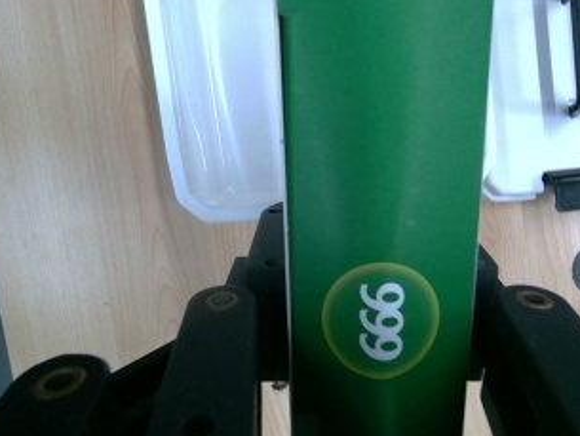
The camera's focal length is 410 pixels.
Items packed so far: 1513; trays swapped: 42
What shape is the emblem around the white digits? It is a circle.
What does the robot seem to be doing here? Gripping and moving an item
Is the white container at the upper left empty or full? It looks empty
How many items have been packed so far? 1513 items
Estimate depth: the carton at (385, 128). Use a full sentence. The distance between the lens and the carton at (385, 128) is 6.0 cm.
